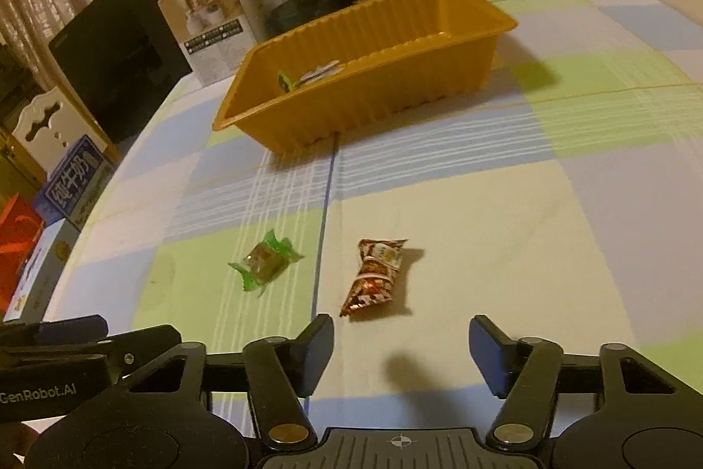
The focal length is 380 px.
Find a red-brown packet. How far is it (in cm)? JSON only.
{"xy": [374, 282], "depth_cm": 21.2}
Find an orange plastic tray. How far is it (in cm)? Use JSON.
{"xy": [440, 22], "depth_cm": 43.2}
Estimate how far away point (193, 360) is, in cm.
7.7
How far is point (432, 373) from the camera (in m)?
0.18
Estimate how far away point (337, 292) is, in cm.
23.4
